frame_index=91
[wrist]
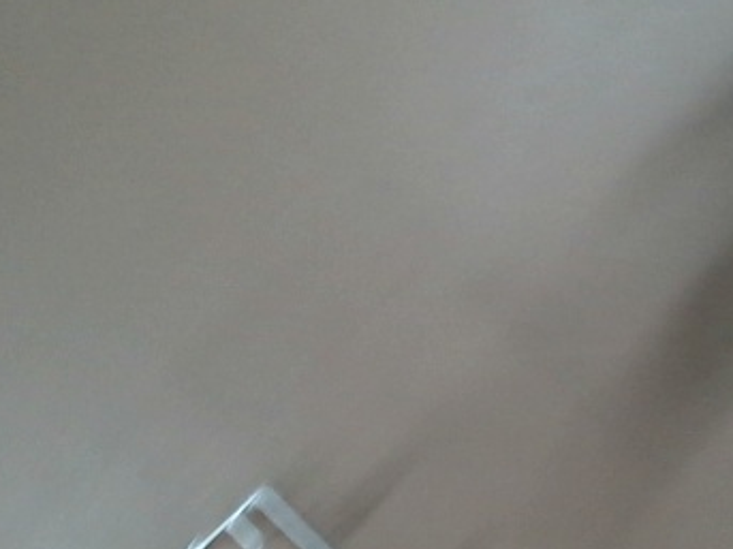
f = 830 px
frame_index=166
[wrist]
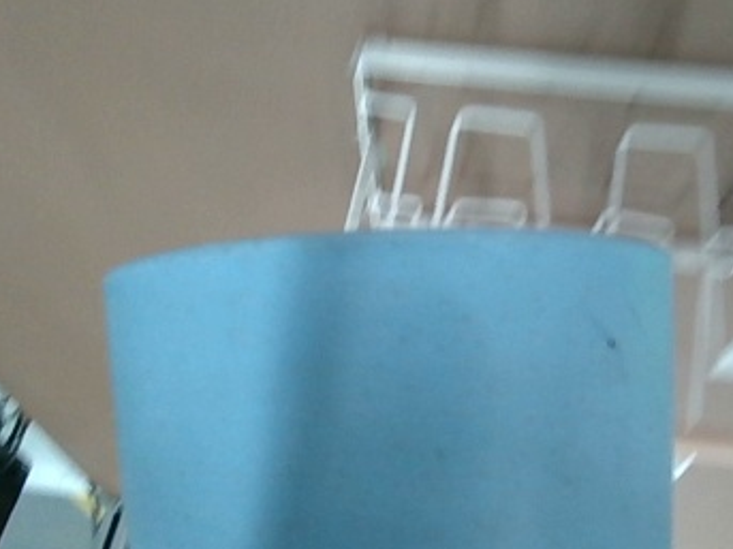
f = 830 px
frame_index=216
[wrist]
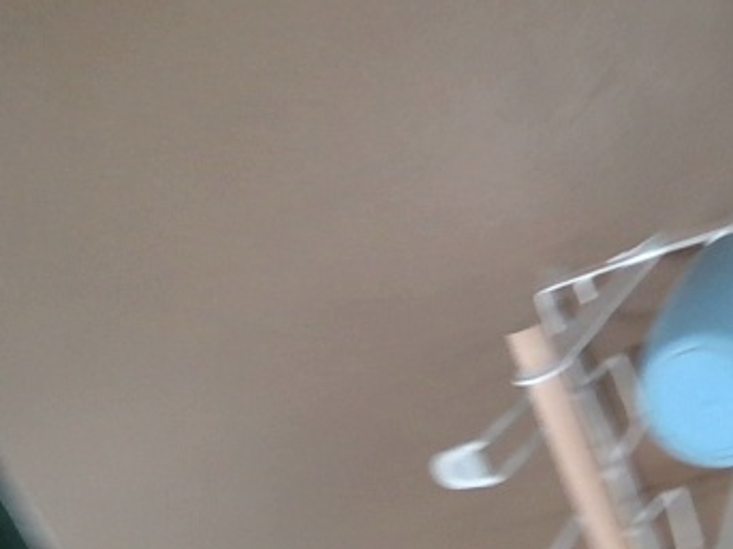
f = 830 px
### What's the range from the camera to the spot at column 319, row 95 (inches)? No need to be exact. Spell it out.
twenty-one inches

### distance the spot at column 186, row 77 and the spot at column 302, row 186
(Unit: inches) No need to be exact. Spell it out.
four inches

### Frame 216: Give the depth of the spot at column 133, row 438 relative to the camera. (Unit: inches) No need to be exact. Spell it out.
twenty-eight inches

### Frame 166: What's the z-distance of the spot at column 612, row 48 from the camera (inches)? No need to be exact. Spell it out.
sixteen inches

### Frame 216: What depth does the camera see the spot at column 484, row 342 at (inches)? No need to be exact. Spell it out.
twenty inches

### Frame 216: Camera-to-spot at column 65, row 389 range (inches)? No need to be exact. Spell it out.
twenty-nine inches

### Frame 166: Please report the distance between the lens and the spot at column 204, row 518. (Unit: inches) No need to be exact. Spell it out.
four inches

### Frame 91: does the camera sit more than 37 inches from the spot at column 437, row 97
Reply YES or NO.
NO

